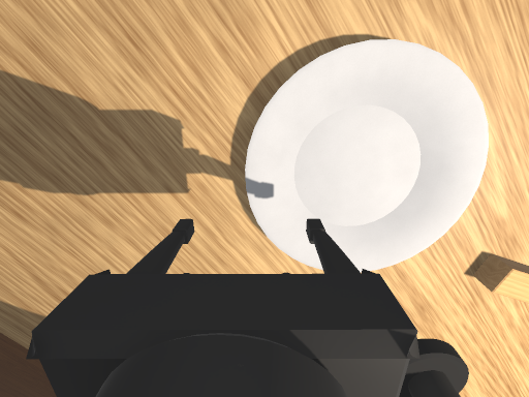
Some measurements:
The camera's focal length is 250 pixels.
> What horizontal-and-vertical displacement aligns the gripper with the block?
right: 21.7 cm, down: 6.7 cm
> Determine the left-right offset of the spot at pixel 483,301 from the fingertips.
right: 23.4 cm
> My fingers vs the plate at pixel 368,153: how far apart, left to right?
right: 9.0 cm
> Does the spot at pixel 30,274 appear on the right-hand side relative to the gripper? Return a boolean.
false
> What left-right and up-down translation of the end effector aligns it with the spot at pixel 342,95, leaving depth alone?
right: 6.4 cm, up: 7.9 cm
> The plate — how far ahead of the fingertips along the approach axis?
5.0 cm
